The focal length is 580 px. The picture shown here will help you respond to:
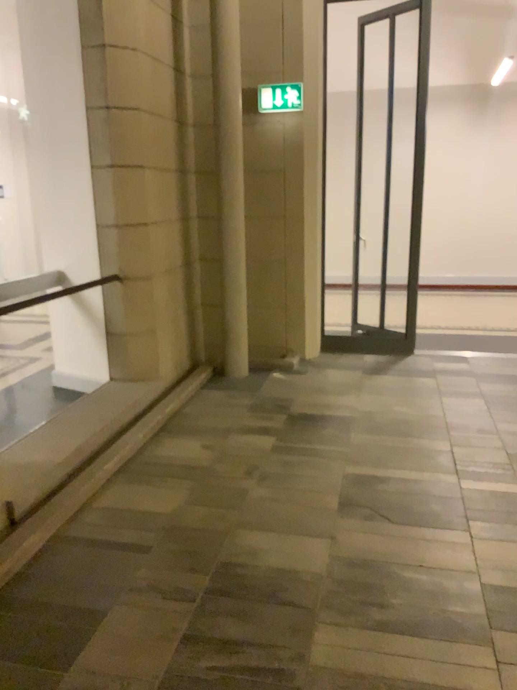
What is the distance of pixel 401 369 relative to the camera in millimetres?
4934

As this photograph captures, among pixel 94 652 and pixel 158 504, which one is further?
pixel 158 504

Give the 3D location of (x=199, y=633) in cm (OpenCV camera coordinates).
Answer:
(-20, 104, 203)

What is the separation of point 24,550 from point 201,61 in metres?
3.71

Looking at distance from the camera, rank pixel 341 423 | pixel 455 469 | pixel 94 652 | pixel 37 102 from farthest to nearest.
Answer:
pixel 37 102, pixel 341 423, pixel 455 469, pixel 94 652

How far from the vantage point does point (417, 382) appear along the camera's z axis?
4.59m

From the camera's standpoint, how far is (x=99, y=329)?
435 cm

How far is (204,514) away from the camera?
2.78 meters

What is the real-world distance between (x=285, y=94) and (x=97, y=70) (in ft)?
5.28

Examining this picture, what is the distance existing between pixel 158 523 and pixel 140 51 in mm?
3138

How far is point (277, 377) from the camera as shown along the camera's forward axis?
4805 millimetres

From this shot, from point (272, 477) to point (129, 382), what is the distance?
173 centimetres

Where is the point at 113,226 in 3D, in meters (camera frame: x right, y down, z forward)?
(-1.04, -0.80, 4.19)

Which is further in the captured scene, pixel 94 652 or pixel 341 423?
pixel 341 423

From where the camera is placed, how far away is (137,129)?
4.08 metres

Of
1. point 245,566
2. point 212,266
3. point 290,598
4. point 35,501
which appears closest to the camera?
point 290,598

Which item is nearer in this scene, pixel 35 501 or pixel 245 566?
pixel 245 566

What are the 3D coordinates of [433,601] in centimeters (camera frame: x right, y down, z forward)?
(66, 98, 216)

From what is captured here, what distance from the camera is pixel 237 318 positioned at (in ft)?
15.5

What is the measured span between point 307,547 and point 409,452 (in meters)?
1.14

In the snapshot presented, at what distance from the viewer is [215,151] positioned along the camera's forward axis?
451cm

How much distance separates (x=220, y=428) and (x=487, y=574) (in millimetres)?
1927

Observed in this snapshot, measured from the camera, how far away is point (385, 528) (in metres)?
2.63
